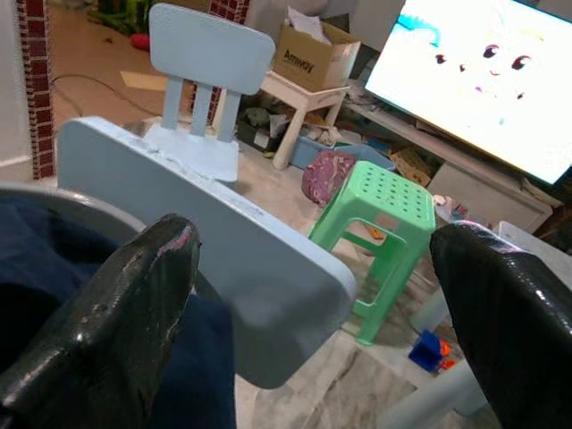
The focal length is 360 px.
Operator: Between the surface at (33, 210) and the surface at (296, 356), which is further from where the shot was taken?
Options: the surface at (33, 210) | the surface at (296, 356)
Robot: the surface at (296, 356)
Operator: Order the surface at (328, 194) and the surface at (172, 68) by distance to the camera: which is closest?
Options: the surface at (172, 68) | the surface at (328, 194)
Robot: the surface at (172, 68)
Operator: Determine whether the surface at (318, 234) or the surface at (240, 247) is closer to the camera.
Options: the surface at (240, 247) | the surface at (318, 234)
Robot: the surface at (240, 247)
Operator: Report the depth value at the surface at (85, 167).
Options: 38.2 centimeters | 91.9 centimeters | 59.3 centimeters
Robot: 38.2 centimeters
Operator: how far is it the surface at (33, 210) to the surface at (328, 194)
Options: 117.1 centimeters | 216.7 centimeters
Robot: 117.1 centimeters
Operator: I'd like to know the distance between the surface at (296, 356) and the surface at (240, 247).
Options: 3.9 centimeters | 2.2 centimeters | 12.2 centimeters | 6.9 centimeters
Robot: 12.2 centimeters
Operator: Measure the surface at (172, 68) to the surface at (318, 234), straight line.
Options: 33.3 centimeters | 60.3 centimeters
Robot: 60.3 centimeters
